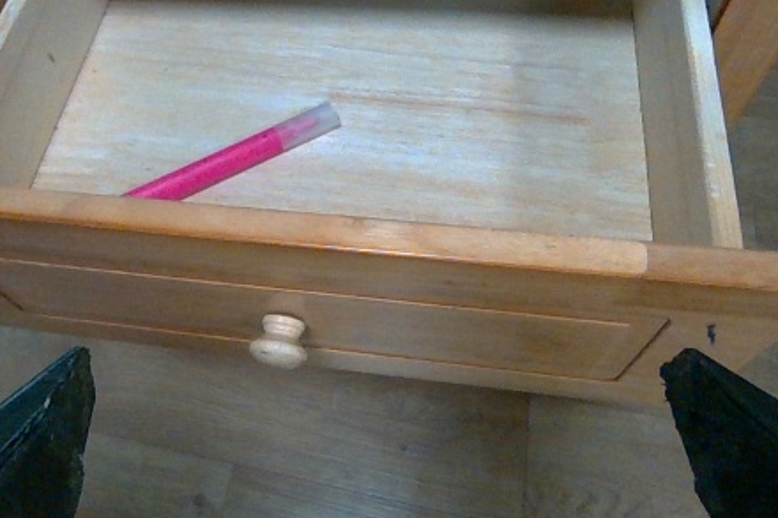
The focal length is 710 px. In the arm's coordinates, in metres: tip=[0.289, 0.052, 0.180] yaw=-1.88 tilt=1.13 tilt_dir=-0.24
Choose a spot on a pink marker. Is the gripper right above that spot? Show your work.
Pink marker: at (234, 158)
Spot straight below the gripper: below the picture
Gap right in the picture ≈ -0.078 m
Gap up in the picture ≈ 0.198 m
Picture right, in the arm's axes = (cos(yaw), sin(yaw)) = (cos(-1.88), sin(-1.88)) = (-0.304, -0.953)
Picture up, in the arm's axes = (-sin(yaw), cos(yaw)) = (0.953, -0.304)
Move = gap right * picture right + gap up * picture up = -0.078 * (-0.304, -0.953) + 0.198 * (0.953, -0.304) = (0.212, 0.014) m
Target = tip + move = (0.289, 0.052) + (0.212, 0.014) = (0.501, 0.066) m
Distance to move = sqrt(0.212^2 + 0.014^2) = 0.212 m
Lined up (within 0.02 m)? 0.212 >= 0.02, so no
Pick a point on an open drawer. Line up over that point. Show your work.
Open drawer: at (327, 262)
Spot straight below the gripper: below the picture
Gap right in the picture ≈ -0.019 m
Gap up in the picture ≈ 0.085 m
Picture right, in the arm's axes = (cos(yaw), sin(yaw)) = (cos(-1.88), sin(-1.88)) = (-0.304, -0.953)
Picture up, in the arm's axes = (-sin(yaw), cos(yaw)) = (0.953, -0.304)
Move = gap right * picture right + gap up * picture up = -0.019 * (-0.304, -0.953) + 0.085 * (0.953, -0.304) = (0.087, -0.008) m
Target = tip + move = (0.289, 0.052) + (0.087, -0.008) = (0.376, 0.044) m
Distance to move = sqrt(0.087^2 + (-0.008)^2) = 0.087 m
Already lined up (within 0.02 m)? 0.087 >= 0.02, so no
